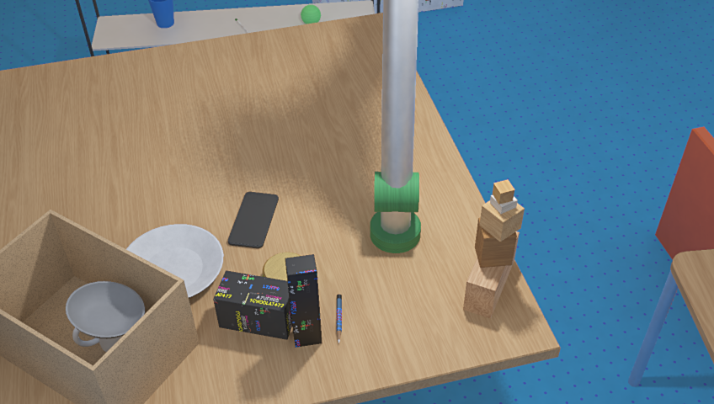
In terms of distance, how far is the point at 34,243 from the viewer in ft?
4.71

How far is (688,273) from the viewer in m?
1.75

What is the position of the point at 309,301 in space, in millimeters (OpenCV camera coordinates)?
(-77, 161, 1361)

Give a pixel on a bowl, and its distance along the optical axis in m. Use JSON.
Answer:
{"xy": [104, 309], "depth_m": 1.376}

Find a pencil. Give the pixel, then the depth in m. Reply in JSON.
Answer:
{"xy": [338, 316], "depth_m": 1.476}

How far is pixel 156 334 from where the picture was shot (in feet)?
4.33

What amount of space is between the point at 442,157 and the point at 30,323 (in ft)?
2.85

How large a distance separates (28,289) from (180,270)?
0.27m

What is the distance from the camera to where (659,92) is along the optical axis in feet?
9.61

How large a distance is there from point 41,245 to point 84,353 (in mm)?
200

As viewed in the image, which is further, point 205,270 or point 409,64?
point 205,270

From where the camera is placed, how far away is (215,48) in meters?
2.08

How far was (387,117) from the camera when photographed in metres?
1.44

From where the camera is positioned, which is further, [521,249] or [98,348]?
[521,249]

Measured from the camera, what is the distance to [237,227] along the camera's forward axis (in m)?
1.63

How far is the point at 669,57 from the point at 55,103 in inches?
85.87

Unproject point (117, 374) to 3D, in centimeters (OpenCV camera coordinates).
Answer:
(-36.2, 26.1, 127.0)

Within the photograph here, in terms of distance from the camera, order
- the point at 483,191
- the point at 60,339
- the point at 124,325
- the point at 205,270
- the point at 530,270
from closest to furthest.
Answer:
the point at 124,325
the point at 60,339
the point at 205,270
the point at 530,270
the point at 483,191

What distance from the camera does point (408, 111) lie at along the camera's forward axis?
4.714ft
